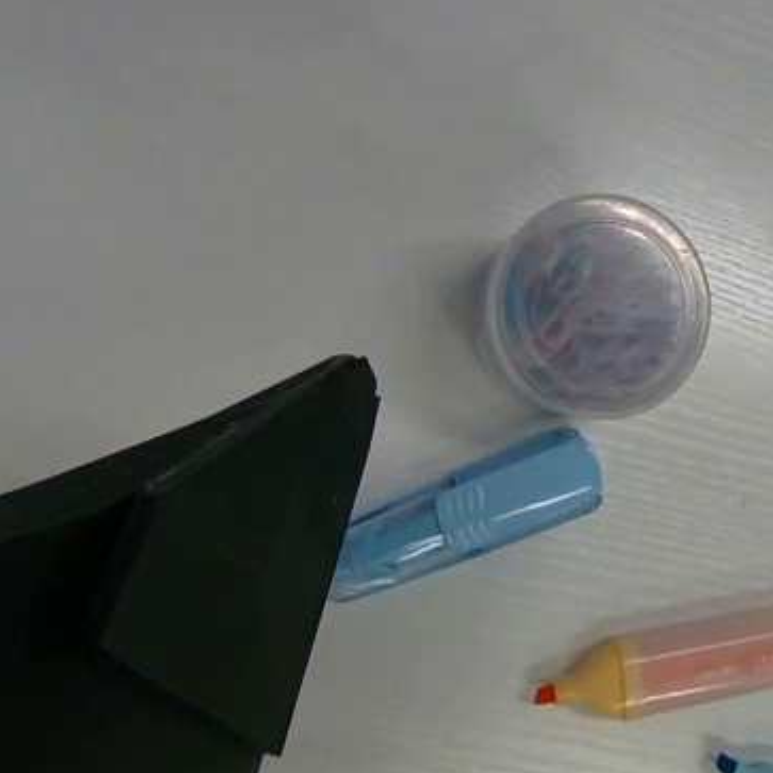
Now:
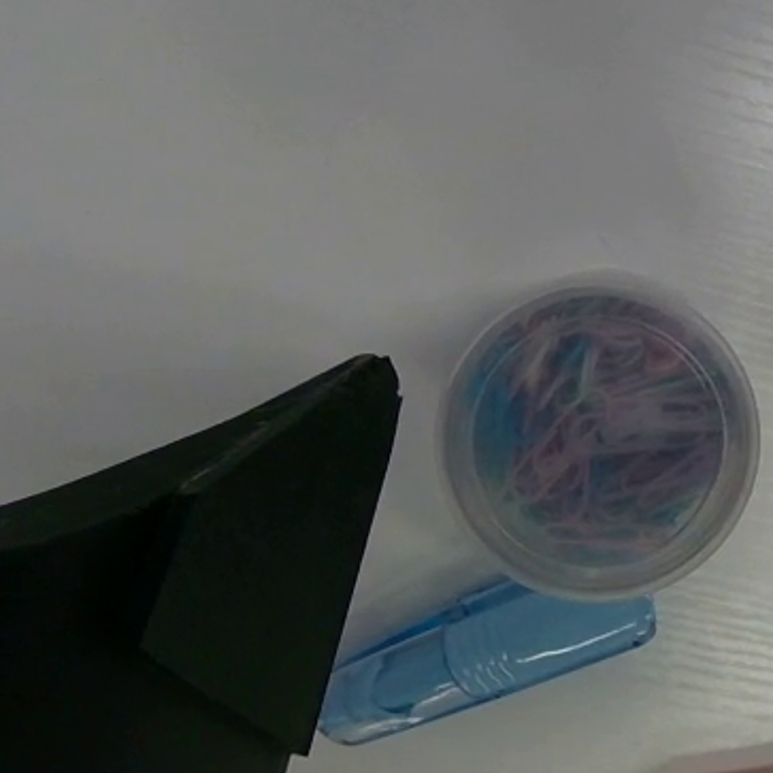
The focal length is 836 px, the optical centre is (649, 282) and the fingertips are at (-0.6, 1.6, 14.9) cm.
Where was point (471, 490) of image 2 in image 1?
[498, 351]
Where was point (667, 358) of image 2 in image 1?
[638, 269]
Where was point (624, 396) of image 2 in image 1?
[606, 294]
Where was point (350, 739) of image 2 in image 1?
[350, 594]
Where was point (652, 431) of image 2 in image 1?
[623, 319]
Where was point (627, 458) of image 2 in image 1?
[605, 338]
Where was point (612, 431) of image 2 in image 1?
[596, 317]
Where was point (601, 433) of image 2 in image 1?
[589, 318]
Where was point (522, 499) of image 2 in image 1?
[535, 358]
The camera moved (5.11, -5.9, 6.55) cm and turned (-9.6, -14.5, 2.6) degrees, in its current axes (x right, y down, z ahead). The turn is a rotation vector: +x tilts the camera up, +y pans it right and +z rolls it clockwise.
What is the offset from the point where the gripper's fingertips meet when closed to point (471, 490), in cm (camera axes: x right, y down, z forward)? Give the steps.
Match in image 1: (498, 351)
Lens distortion: small
With the camera's turn undone = (498, 351) rotated by (9.6, 14.5, -2.6) degrees = (712, 212)
Shift in y = 212 - 490 = -278 px
Pixels from centre = 212 - 282 = -70 px
Depth = (focal length · move down - pixels from centre · move ahead) / shift = (836 · (-5.9) - (-70) · 6.55) / (-278) = (-4932.4 - (-458.5)) / (-278) = -4473.9 / (-278) = 16.1 cm
Right of the camera = (x - centre x) · depth / focal length = (471 - 649) · 16.1 / 836 = -3.4 cm
Down from the camera = (y - centre y) · depth / focal length = (490 - 282) · 16.1 / 836 = 4.0 cm
From the fingertips = (right, down, depth) - fingertips = (-3.4, 4.0, 16.1) - (-0.6, 1.6, 14.9) = (-2.8, 2.4, 1.2) cm
Between the fingers? no
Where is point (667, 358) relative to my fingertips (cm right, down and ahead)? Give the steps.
Match in image 1: (638, 269)
Lens distortion: small
With the camera's turn undone = (638, 269) rotated by (9.6, 14.5, -2.6) degrees = (852, 120)
Shift in y = 120 - 358 = -238 px
Pixels from centre = 120 - 282 = -162 px
Depth = (focal length · move down - pixels from centre · move ahead) / shift = (836 · (-5.9) - (-162) · 6.55) / (-238) = (-4932.4 - (-1061.1)) / (-238) = -3871.3 / (-238) = 16.3 cm
Right of the camera = (x - centre x) · depth / focal length = (667 - 649) · 16.3 / 836 = 0.4 cm
Down from the camera = (y - centre y) · depth / focal length = (358 - 282) · 16.3 / 836 = 1.5 cm
From the fingertips = (right, down, depth) - fingertips = (0.4, 1.5, 16.3) - (-0.6, 1.6, 14.9) = (1.0, -0.1, 1.4) cm
Between the fingers? maybe
